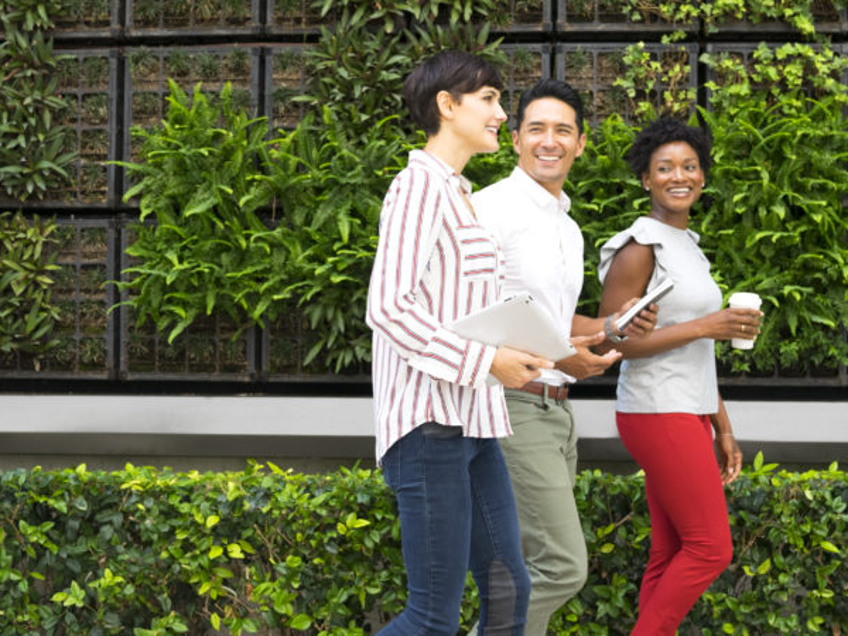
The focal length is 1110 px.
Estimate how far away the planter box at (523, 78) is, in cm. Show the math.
Edges: (507, 45), (512, 115)
Real size ≈ 33.8 cm
Size in the image = √((512 - 507)² + (115 - 45)²) = 70 px
Depth = focal length × real size / size in the image = 1110 × 33.8 / 70 = 536.0 cm
